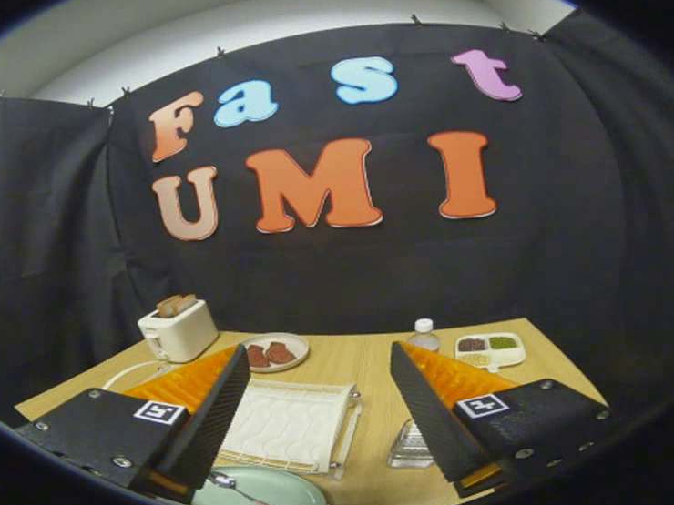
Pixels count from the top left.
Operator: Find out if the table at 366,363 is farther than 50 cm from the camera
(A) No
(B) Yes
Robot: B
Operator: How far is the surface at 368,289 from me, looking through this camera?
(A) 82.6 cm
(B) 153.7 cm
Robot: A
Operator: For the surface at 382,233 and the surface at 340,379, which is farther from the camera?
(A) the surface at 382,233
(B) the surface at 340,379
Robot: A
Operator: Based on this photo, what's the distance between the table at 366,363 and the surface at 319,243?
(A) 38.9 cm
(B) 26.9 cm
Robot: A
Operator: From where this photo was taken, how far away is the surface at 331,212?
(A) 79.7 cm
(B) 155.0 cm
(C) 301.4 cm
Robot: A
